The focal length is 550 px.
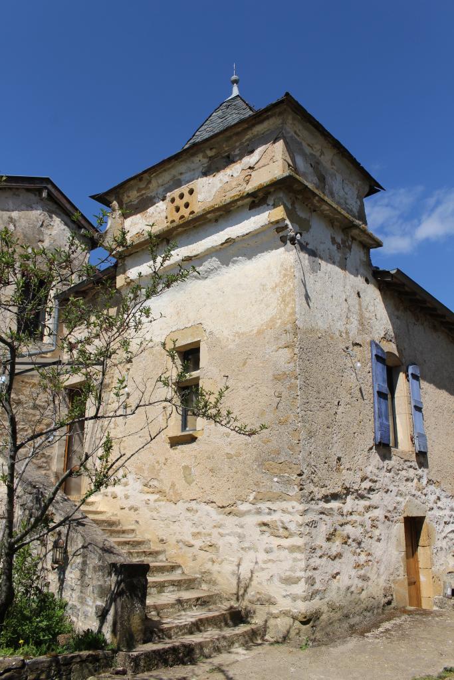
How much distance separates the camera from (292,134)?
698 centimetres

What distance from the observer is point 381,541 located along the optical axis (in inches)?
266

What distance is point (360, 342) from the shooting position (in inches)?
285

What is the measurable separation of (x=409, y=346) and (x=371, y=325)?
134 cm

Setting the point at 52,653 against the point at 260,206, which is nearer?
the point at 52,653

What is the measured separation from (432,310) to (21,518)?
6.93 meters

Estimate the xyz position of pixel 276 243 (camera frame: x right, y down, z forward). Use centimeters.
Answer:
(59, -115, 653)

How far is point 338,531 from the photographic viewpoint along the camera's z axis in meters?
6.00

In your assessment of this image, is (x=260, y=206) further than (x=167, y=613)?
Yes

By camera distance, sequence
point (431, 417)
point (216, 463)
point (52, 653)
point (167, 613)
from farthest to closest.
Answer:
point (431, 417) → point (216, 463) → point (167, 613) → point (52, 653)

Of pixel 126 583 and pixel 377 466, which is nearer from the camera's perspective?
pixel 126 583

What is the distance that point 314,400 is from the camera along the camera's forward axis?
6.07 m

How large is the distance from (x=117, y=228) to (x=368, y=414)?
471cm

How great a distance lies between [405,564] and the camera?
282 inches

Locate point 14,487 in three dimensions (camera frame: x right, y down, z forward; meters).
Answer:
(-1.75, 1.21, 4.50)

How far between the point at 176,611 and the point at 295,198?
15.8 ft

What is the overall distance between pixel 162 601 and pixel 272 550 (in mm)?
1201

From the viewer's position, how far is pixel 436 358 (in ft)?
30.8

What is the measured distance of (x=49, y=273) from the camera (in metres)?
4.58

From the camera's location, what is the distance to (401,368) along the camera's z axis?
8227 mm

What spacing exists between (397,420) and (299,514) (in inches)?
126

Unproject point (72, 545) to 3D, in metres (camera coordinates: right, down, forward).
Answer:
(-1.46, 1.94, 5.18)

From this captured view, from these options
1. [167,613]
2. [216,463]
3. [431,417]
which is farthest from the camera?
[431,417]
